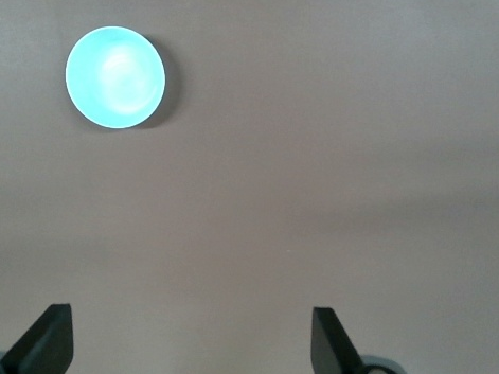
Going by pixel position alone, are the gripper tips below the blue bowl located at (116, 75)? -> yes
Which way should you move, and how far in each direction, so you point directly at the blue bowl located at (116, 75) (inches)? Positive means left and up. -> 4.9, 5.3
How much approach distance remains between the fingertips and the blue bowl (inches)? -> 15.2
